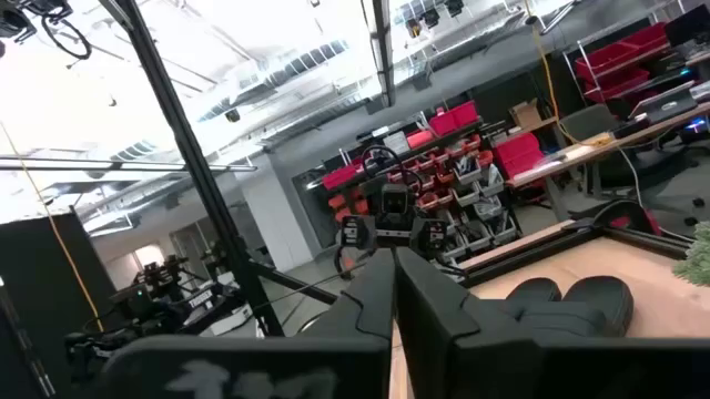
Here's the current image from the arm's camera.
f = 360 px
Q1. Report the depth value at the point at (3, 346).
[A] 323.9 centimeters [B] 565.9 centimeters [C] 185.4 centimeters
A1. C

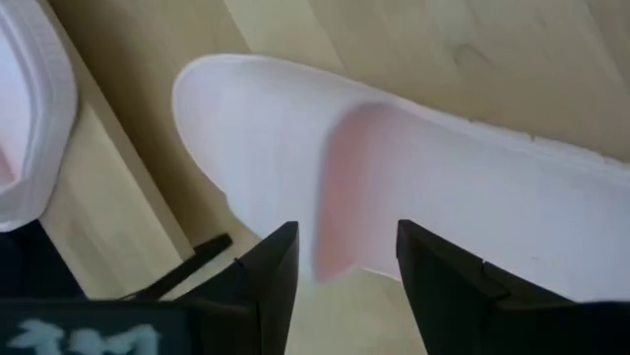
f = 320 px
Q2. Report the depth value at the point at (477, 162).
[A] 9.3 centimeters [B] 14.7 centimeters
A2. B

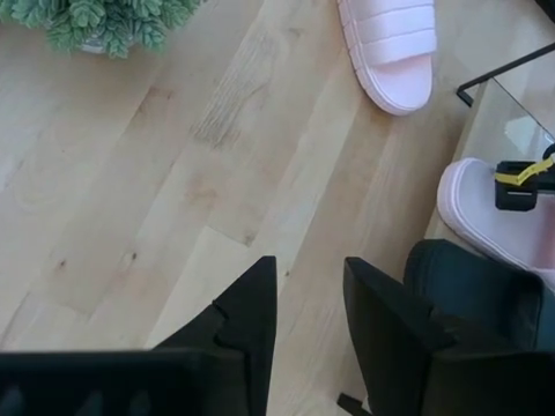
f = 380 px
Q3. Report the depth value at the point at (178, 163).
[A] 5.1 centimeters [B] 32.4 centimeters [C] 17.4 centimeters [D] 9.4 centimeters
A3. B

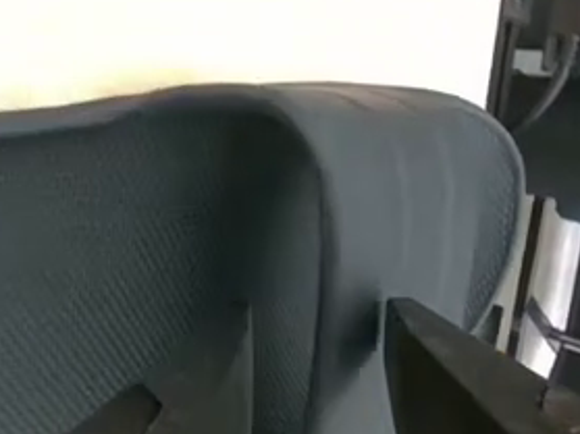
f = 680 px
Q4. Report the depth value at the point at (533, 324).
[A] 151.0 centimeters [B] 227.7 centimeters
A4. B

